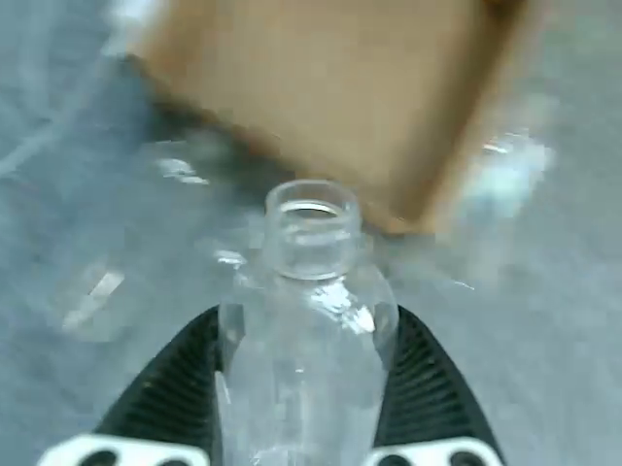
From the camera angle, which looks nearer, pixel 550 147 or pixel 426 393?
pixel 426 393

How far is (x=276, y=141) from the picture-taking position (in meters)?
0.23

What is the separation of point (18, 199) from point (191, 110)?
0.10 m

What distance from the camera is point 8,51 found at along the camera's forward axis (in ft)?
0.74

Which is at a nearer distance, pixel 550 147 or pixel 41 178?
pixel 41 178

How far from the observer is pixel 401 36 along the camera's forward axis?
24.8 cm

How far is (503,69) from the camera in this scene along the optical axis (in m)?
0.23

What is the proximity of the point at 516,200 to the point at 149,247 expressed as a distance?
7.88 inches

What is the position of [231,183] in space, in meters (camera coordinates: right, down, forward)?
(-0.048, -0.027, 0.232)

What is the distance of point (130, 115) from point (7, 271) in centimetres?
9.8

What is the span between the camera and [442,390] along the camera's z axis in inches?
3.63

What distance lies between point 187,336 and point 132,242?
5.24 inches

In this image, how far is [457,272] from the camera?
238 mm

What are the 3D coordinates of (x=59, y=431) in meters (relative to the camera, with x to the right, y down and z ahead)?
(-0.125, 0.094, 0.208)

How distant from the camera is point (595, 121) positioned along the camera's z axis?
0.848ft

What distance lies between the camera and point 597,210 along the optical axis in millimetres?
252

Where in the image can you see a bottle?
(311, 244)

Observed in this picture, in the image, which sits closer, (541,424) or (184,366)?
(184,366)
